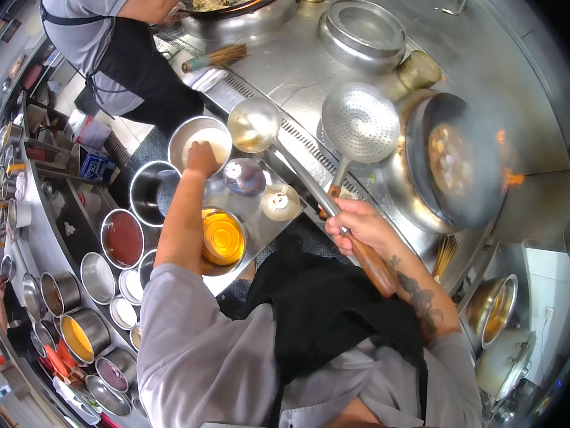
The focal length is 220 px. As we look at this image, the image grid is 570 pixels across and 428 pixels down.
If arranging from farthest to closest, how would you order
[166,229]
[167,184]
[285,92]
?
[285,92] > [167,184] > [166,229]

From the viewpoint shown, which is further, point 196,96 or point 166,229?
point 196,96

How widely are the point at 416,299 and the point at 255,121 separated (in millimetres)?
532

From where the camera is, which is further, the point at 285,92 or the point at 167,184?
the point at 285,92

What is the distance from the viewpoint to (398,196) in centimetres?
68.1

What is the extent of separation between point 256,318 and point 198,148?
0.447 m

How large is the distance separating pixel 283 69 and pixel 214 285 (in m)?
0.777

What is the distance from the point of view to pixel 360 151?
2.105 feet

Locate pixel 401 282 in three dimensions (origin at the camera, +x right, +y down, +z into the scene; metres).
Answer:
(0.192, 0.109, 0.308)

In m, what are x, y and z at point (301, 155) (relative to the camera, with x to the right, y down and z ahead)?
(0.055, -0.188, 0.687)

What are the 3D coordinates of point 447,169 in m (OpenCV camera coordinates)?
(0.555, -0.149, 0.578)

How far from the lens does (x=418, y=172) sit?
0.595 metres

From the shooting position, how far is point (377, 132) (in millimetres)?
640

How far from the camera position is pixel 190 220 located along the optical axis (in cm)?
38.1

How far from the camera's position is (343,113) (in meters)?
0.640

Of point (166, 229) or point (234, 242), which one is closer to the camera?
point (166, 229)

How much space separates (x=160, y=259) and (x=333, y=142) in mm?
560

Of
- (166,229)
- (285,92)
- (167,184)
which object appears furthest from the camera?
(285,92)

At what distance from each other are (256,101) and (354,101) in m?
0.330

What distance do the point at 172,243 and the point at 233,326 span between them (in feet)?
0.604

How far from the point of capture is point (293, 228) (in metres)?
1.433

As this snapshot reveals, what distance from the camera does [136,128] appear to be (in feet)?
4.396

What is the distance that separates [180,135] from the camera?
52.5 centimetres
